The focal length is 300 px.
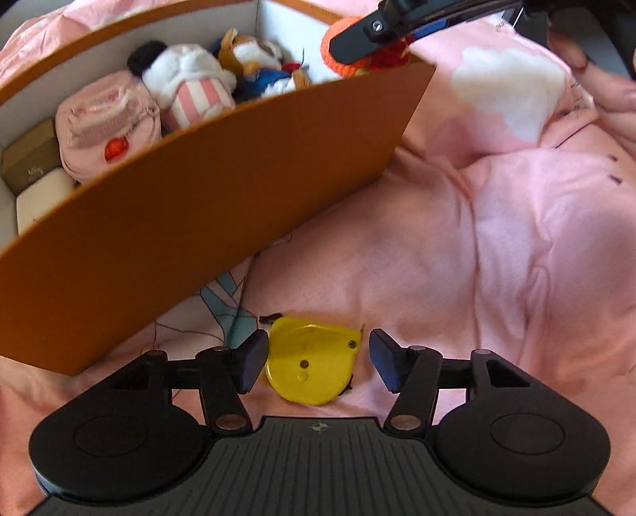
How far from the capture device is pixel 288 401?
16.0cm

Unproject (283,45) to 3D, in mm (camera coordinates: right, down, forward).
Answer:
(-36, -220, 236)

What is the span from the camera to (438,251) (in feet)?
0.673

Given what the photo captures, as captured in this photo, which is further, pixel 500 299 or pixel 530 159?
pixel 530 159

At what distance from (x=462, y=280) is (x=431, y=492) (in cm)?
18.1

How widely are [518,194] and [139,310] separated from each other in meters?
0.293

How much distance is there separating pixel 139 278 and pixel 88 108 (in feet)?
0.574

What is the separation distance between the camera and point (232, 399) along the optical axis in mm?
70

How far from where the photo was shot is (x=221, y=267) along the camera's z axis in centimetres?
17.8

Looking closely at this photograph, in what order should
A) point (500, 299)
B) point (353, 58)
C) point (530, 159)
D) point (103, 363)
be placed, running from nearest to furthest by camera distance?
point (353, 58) → point (103, 363) → point (500, 299) → point (530, 159)

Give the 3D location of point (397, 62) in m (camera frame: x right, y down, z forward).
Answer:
(0.044, -0.112, 0.133)

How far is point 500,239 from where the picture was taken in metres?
0.202

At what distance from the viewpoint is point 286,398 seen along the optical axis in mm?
152

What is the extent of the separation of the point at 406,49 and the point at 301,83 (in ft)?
0.359

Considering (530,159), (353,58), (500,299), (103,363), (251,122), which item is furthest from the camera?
(530,159)

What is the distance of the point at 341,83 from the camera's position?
0.366ft

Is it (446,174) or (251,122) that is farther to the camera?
(446,174)

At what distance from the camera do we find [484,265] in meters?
0.201

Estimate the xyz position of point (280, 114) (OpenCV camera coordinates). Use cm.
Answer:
(-1.5, -5.9, 10.5)

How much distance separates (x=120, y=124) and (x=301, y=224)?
0.528 ft

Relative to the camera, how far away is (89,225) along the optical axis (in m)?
0.078

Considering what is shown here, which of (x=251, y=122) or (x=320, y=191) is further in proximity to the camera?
(x=320, y=191)

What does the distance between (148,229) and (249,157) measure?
51 mm
